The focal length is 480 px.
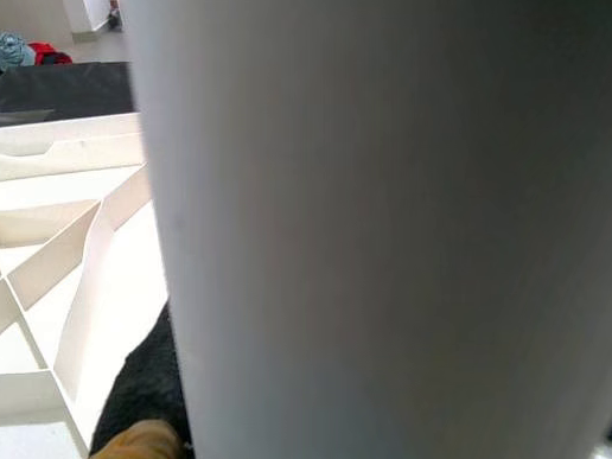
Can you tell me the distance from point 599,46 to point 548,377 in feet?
0.116

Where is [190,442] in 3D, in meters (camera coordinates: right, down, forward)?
(-0.016, 0.030, 0.066)

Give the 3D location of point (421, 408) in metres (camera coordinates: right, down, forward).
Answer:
(0.013, 0.021, 0.056)

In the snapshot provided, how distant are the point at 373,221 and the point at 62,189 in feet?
1.485

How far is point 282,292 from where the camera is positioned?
51mm

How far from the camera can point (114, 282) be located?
0.321 m

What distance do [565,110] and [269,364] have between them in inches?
1.54

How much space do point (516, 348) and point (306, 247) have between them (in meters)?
0.025

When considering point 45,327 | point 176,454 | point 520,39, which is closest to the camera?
point 520,39

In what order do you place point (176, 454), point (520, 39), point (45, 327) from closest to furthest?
1. point (520, 39)
2. point (176, 454)
3. point (45, 327)

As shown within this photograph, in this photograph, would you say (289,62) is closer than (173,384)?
Yes

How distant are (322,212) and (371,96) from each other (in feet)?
0.039

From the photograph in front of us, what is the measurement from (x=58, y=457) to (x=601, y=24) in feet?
0.876

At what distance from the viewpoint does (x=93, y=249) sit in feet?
1.102

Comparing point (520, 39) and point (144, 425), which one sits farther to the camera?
point (144, 425)

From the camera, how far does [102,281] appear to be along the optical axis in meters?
0.321

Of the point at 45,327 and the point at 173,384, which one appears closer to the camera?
the point at 173,384

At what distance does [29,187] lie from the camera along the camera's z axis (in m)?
0.433

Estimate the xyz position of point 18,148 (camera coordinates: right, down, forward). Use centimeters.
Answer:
(-29.0, -8.1, 46.9)

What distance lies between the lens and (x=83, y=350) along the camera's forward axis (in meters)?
0.273

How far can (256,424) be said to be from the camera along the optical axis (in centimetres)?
6.0

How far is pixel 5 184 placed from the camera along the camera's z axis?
1.435 feet

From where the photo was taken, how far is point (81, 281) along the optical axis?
0.303 meters
